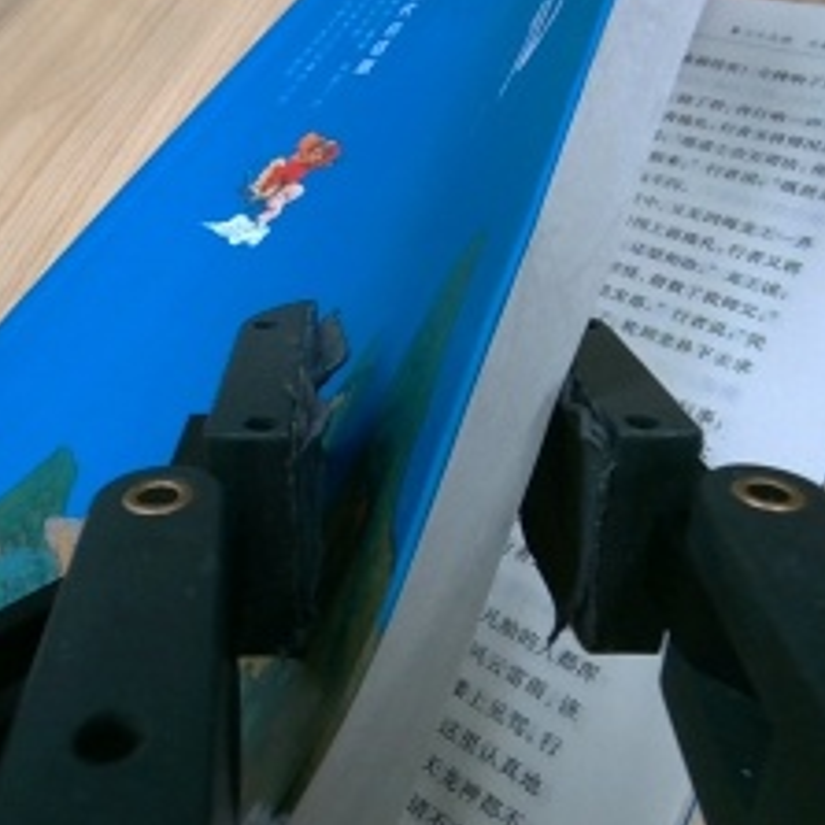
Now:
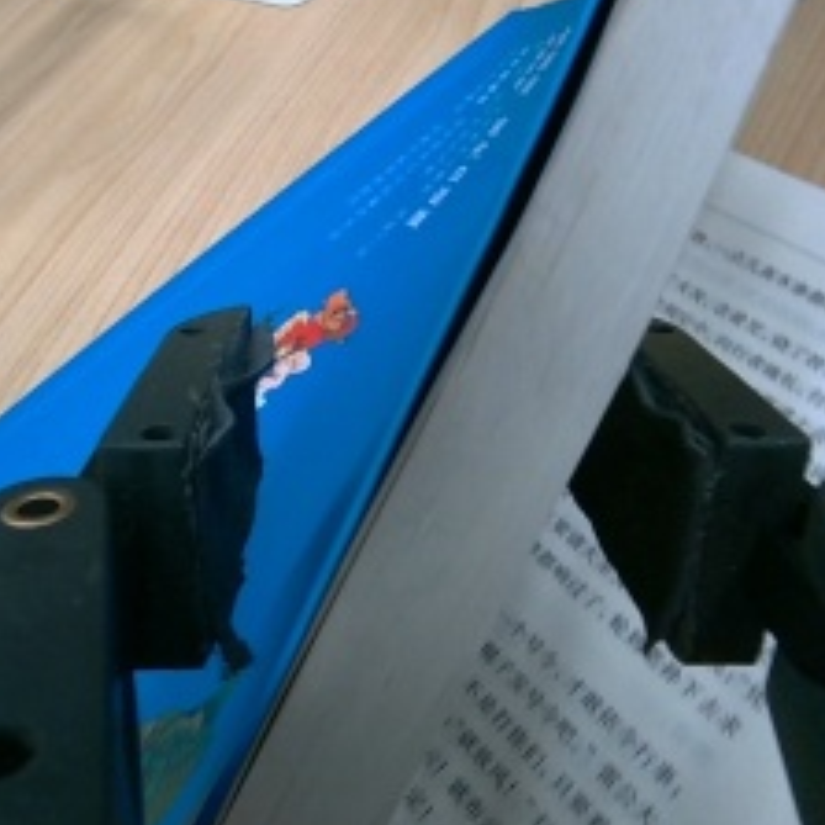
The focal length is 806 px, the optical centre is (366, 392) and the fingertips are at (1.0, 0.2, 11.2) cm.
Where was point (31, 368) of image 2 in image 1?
[17, 297]
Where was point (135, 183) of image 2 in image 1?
[105, 117]
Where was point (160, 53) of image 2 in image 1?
out of view
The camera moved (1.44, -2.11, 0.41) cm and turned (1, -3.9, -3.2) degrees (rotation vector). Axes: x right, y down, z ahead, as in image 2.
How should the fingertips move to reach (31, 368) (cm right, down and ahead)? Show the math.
Same point in image 1: (17, 297)
Lens distortion: small
Corrected for the turn = (17, 297) rotated by (-1, 3.9, 3.2) degrees = (86, 296)
Parallax in y = 296 − 368 = -72 px
Pixels from centre = 296 − 392 = -96 px
Depth = (focal length × move down − pixels from centre × move ahead) / parallax = (806 × (-2.11) − (-96) × 0.41) / (-72) = (-1700.66 − (-39.36)) / (-72) = -1661.3 / (-72) = 23.1 cm
Right of the camera = (x − centre x) × depth / focal length = (31 − 366) × 23.1 / 806 = -9.6 cm
Down from the camera = (y − centre y) × depth / focal length = (368 − 392) × 23.1 / 806 = -0.7 cm
Offset = (right, down, depth) − fingertips = (-9.6, -0.7, 23.1) − (1.0, 0.2, 11.2) = (-10.6, -0.9, 11.9) cm
Is that point where the fingertips would close? no
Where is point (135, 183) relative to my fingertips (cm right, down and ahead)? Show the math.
Same point in image 1: (105, 117)
Lens distortion: small
Corrected for the turn = (105, 117) rotated by (-1, 3.9, 3.2) degrees = (181, 125)
Parallax in y = 125 − 183 = -58 px
Pixels from centre = 125 − 392 = -267 px
Depth = (focal length × move down − pixels from centre × move ahead) / parallax = (806 × (-2.11) − (-267) × 0.41) / (-58) = (-1700.66 − (-109.47)) / (-58) = -1591.19 / (-58) = 27.4 cm
Right of the camera = (x − centre x) × depth / focal length = (135 − 366) × 27.4 / 806 = -7.9 cm
Down from the camera = (y − centre y) × depth / focal length = (183 − 392) × 27.4 / 806 = -7.1 cm
Offset = (right, down, depth) − fingertips = (-7.9, -7.1, 27.4) − (1.0, 0.2, 11.2) = (-8.9, -7.3, 16.2) cm
Is that point where the fingertips would close? no
